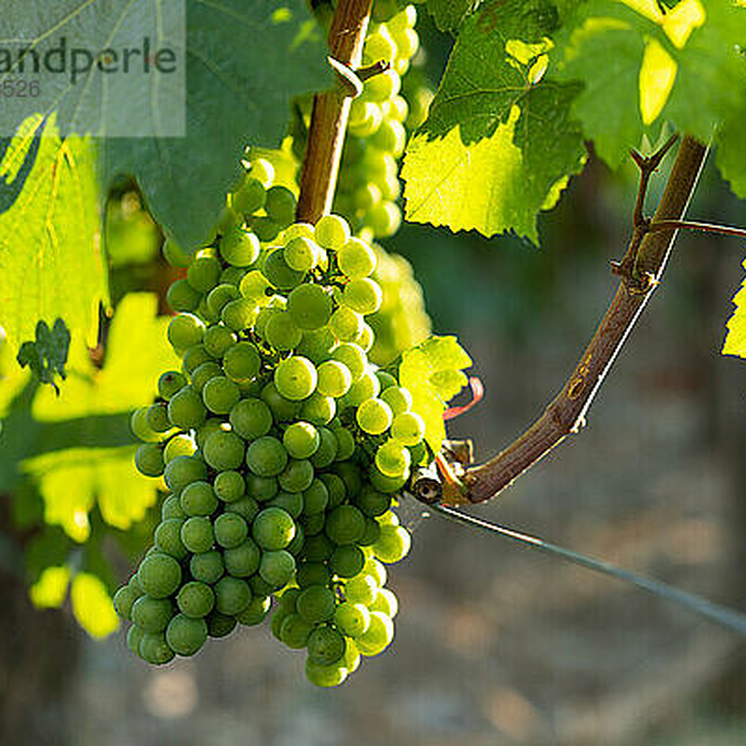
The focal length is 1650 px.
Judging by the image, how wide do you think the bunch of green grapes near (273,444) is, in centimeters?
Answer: My estimate is 9.2 cm.
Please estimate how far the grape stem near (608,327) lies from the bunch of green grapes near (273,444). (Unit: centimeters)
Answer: That's roughly 11.3 cm.
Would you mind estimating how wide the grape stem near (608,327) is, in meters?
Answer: About 0.009 m across.
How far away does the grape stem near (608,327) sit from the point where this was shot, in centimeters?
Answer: Looks like 52.6 cm.
